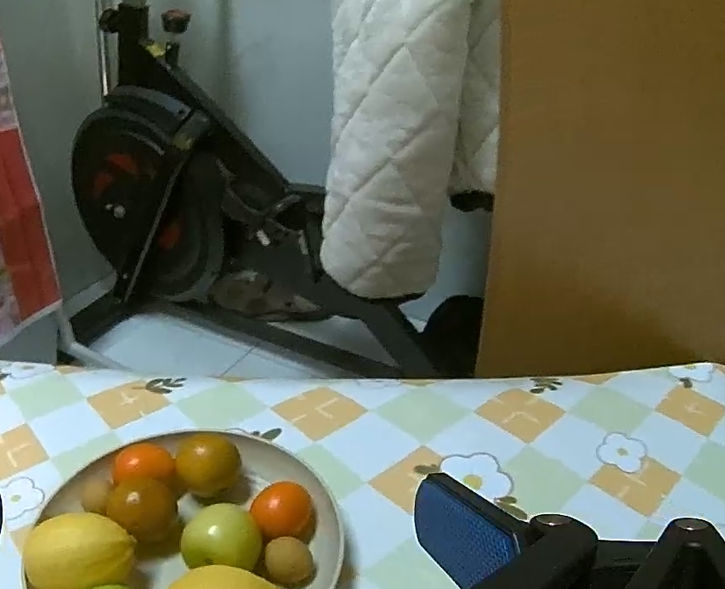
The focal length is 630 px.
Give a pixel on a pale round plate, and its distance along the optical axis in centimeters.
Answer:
[327, 507], 37.3 centimeters

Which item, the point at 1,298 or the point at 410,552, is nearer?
the point at 410,552

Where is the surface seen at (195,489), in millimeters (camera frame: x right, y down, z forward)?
(-106, 127, 389)

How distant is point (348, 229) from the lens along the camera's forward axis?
0.82m

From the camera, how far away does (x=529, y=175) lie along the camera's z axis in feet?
1.88

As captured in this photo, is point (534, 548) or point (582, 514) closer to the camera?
point (534, 548)

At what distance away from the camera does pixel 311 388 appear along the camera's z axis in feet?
1.68

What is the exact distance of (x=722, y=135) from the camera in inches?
18.16

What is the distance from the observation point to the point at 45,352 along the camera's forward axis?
1237mm

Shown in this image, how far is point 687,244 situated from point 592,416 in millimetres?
183

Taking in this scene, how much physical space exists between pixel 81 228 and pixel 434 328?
92.0 centimetres

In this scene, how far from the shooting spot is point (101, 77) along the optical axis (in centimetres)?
146.4

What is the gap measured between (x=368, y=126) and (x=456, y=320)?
621 millimetres

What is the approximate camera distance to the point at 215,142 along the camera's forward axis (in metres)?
1.16

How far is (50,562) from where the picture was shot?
0.967 feet

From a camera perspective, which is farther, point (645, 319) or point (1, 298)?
point (1, 298)

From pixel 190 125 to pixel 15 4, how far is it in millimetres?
591

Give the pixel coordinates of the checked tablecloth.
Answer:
(408, 410)

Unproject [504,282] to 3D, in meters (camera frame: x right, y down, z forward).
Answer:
(0.147, -0.013, 0.642)
